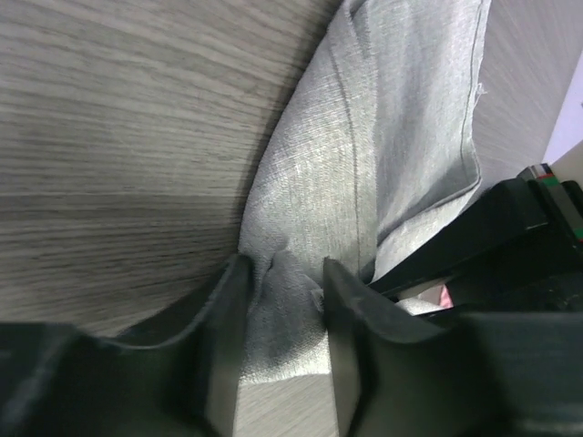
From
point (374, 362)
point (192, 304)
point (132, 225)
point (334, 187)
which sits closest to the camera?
point (374, 362)

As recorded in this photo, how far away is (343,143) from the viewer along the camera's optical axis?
15.7 centimetres

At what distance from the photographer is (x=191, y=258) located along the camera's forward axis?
13.4cm

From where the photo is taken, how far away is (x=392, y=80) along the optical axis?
7.55 inches

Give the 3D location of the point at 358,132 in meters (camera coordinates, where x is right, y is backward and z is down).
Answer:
(0.029, -0.159, -0.039)

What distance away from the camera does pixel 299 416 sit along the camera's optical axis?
239 millimetres

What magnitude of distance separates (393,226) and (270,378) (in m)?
0.132

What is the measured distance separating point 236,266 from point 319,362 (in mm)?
57

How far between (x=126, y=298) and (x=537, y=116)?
627mm

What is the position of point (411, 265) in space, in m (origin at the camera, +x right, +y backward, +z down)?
(0.058, -0.175, 0.022)

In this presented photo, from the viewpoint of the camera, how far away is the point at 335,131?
15.3 centimetres

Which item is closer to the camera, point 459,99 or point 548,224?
point 548,224

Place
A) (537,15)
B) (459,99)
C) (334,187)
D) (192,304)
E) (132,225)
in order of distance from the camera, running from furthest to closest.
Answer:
1. (537,15)
2. (459,99)
3. (334,187)
4. (132,225)
5. (192,304)

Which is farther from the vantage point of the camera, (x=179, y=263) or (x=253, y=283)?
(x=253, y=283)

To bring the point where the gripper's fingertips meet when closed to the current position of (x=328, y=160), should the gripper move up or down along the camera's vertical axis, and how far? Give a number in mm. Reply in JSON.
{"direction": "up", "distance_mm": 44}

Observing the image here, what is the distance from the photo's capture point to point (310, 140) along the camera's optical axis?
0.485ft

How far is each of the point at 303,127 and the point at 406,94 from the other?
0.307ft

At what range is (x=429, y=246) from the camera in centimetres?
16.9

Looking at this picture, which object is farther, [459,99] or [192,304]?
[459,99]

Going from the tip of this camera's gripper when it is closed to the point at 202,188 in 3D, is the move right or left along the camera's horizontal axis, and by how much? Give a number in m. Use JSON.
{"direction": "left", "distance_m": 0.029}

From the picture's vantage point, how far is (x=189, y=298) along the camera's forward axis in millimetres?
96

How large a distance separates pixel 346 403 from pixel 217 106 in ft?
0.327

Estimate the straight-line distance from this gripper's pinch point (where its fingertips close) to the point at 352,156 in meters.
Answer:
0.058

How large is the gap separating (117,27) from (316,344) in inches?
4.84

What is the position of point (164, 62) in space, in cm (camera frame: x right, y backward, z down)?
(-3.8, -10.5, -4.7)

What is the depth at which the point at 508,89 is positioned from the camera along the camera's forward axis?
0.379 metres

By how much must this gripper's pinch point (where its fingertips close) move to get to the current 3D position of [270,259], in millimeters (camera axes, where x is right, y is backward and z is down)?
(-6, -5, -1)
